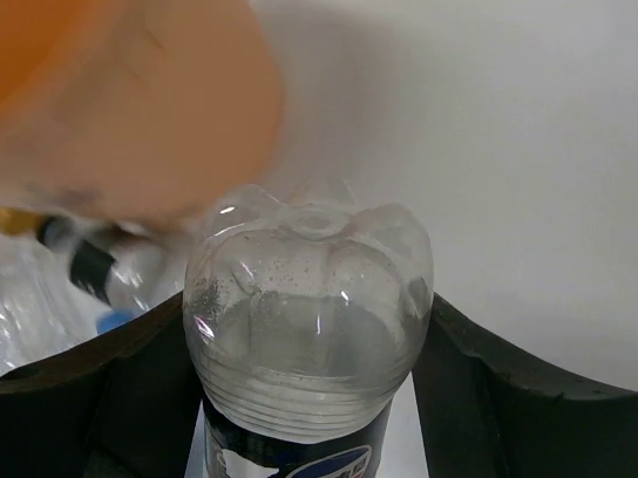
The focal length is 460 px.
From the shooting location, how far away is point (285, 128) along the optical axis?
0.42 meters

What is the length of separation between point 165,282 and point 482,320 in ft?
0.87

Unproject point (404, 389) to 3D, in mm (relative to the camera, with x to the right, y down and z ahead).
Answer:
(70, 124, 378)

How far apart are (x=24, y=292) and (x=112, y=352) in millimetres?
432

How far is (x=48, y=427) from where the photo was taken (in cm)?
6.2

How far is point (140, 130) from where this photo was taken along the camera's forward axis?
232 millimetres

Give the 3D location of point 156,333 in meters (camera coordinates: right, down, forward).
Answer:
(-0.034, 0.020, 0.099)

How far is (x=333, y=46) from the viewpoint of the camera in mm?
428

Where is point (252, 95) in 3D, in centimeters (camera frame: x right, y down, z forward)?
(-4.8, -10.5, 33.6)

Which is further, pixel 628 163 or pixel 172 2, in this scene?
pixel 628 163

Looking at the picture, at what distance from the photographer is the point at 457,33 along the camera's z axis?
0.41 meters

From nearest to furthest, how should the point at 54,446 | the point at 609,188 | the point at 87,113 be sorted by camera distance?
the point at 54,446, the point at 87,113, the point at 609,188

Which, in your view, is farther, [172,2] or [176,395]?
[172,2]

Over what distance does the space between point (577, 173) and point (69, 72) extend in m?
0.37

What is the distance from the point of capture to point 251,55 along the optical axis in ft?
1.03

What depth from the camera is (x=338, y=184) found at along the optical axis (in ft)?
1.34

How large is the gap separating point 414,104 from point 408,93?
1.2cm

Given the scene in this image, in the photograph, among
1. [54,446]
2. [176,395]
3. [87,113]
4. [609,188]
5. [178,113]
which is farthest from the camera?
[609,188]

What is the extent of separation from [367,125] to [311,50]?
0.09 meters

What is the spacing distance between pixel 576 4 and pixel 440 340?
1.404 ft

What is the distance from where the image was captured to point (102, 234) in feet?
1.29

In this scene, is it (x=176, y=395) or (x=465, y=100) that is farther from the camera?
(x=465, y=100)

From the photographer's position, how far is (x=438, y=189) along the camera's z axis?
395 millimetres
